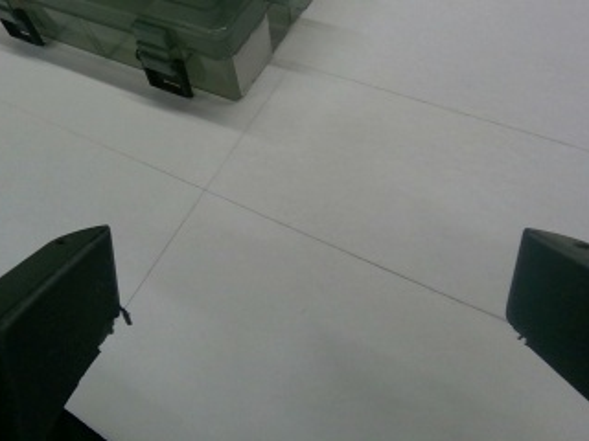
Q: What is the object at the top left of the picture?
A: It is a translucent green plastic box with black latches.
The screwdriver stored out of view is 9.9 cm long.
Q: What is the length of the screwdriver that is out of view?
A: The screwdriver is 9.9 cm long.
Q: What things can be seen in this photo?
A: A translucent green plastic case with black latches, a white surface with thin lines, and two black gripper fingers are in view.
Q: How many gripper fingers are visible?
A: Two gripper fingers are visible.
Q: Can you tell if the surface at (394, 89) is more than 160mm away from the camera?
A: Yes.
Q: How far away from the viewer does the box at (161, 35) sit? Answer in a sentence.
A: It's roughly 186mm from the lens.
